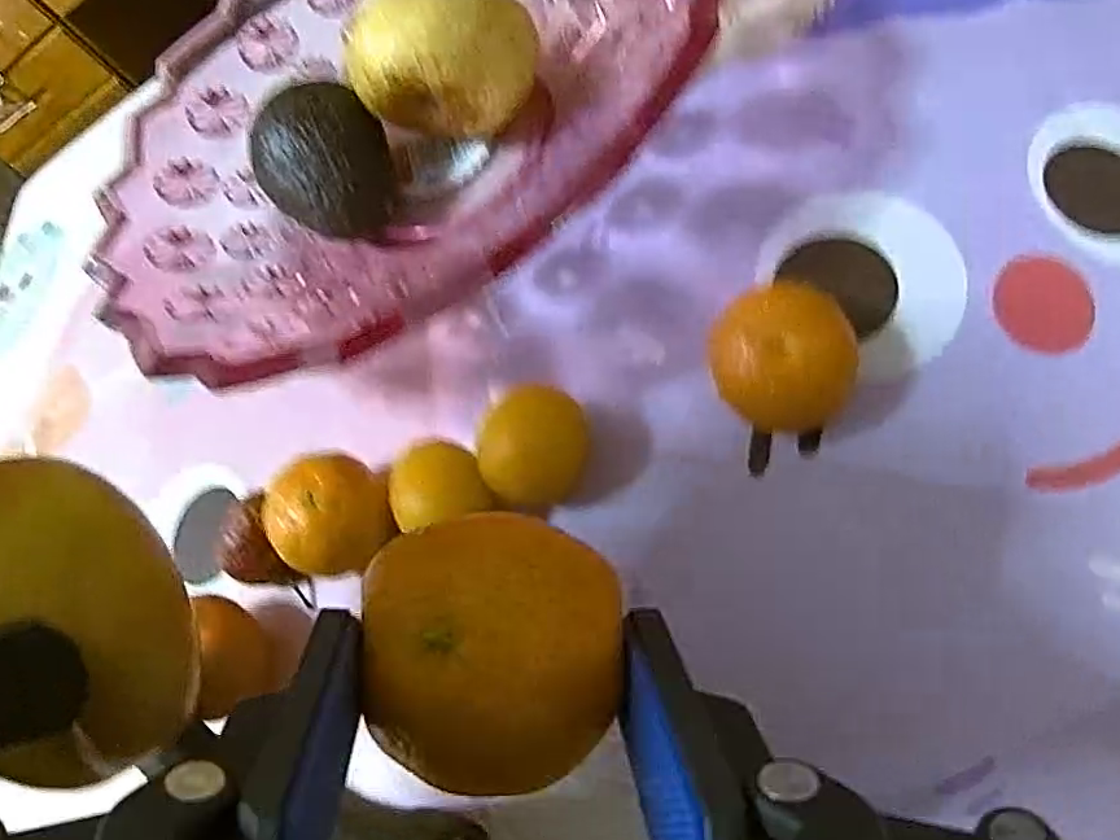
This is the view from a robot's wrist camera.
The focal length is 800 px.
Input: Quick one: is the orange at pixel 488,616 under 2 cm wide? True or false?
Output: false
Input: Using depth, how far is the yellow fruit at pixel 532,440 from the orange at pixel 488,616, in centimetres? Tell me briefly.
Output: Close to 11.8 cm.
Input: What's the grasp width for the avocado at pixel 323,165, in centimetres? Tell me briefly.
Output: Just about 5.2 cm.
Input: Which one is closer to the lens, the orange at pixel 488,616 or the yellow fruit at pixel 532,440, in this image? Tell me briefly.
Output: The orange is closest.
